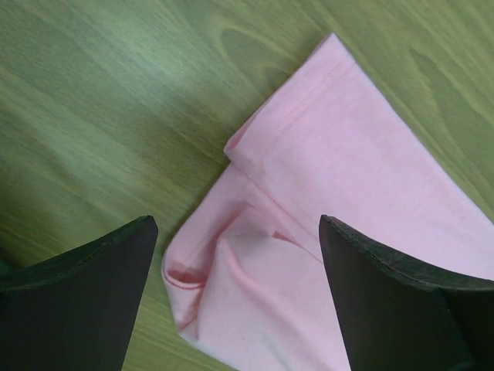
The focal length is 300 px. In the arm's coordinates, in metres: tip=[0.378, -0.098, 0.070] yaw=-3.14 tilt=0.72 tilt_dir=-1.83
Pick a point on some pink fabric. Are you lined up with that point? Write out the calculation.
Pink fabric: at (326, 148)
Where the gripper would land if lowered vertically: (222, 197)
Error right in the picture ~ 0.073 m
Error up in the picture ~ 0.031 m
Picture right, in the arm's axes = (cos(yaw), sin(yaw)) = (cos(-3.14), sin(-3.14)) = (-1.000, -0.002)
Picture up, in the arm's axes = (-sin(yaw), cos(yaw)) = (0.002, -1.000)
Move = error right * picture right + error up * picture up = 0.073 * (-1.000, -0.002) + 0.031 * (0.002, -1.000) = (-0.073, -0.031) m
New position = tip + move = (0.378, -0.098) + (-0.073, -0.031) = (0.305, -0.129) m
Length of the move = sqrt((-0.073)**2 + (-0.031)**2) = 0.079 m
Lined up (within 0.02 m)? 0.079 >= 0.02, so no
